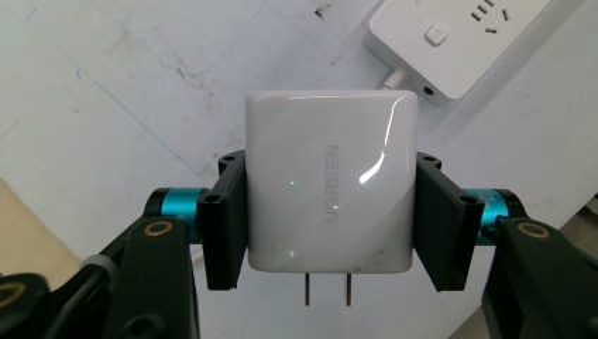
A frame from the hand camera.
Estimate the camera's range to the power strip @ <459, 38>. Use a full sentence. The z-distance from the camera to the power strip @ <459, 38> is 212 millimeters.
Let me know the depth of the surface at <459, 68>. Use a full sentence. From the viewpoint of this photo, the surface at <459, 68> is 212 millimeters away.
Depth-wise, the surface at <119, 110> or the surface at <474, 33>: which comes first? Use a full sentence. Between the surface at <119, 110> and the surface at <474, 33>, the one that comes first in depth is the surface at <474, 33>.
